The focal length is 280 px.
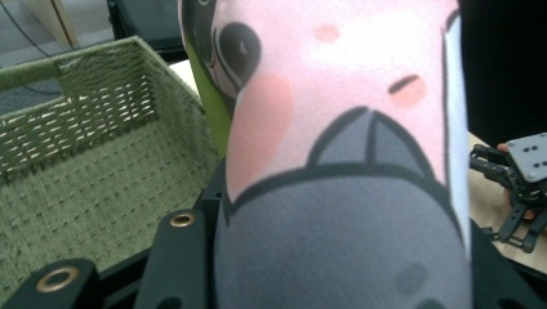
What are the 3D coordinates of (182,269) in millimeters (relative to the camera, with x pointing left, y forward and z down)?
(20, 63, 26)

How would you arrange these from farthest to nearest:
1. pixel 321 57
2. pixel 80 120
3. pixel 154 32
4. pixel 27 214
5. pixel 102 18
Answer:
pixel 102 18 → pixel 154 32 → pixel 80 120 → pixel 27 214 → pixel 321 57

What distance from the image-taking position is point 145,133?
363 mm

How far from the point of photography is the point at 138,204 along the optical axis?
1.006ft

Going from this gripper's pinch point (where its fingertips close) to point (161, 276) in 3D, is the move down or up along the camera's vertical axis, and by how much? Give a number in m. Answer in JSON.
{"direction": "down", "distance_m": 0.019}

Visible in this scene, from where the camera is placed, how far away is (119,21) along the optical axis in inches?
32.16

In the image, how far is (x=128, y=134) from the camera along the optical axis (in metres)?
0.36

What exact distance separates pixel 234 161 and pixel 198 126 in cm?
24.4

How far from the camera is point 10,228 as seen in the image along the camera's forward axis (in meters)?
0.27

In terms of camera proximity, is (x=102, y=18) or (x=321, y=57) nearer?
(x=321, y=57)

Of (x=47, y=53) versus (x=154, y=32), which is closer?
(x=154, y=32)

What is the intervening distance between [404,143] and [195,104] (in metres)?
0.24

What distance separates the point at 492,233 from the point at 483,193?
0.08m

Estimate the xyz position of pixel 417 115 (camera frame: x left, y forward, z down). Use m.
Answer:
(-0.028, 0.055, -0.008)

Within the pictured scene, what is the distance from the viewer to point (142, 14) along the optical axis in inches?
34.46

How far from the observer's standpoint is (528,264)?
0.36m

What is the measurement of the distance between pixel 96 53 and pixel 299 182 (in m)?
0.32

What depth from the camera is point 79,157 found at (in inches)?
12.81

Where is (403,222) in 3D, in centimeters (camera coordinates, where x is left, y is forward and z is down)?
(-2.3, 4.9, 1.2)

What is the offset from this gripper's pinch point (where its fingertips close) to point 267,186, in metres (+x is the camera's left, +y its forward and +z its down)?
(0.011, -0.058, -0.001)

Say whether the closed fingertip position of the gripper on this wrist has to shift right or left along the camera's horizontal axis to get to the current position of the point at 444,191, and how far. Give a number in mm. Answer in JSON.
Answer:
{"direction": "right", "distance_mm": 23}

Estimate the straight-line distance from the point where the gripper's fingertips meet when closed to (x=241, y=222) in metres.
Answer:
0.06

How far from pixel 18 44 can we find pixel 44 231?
1.56 metres

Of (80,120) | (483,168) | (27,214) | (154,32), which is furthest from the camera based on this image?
(154,32)

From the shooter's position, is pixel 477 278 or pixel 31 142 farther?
pixel 31 142

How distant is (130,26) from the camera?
2.740ft
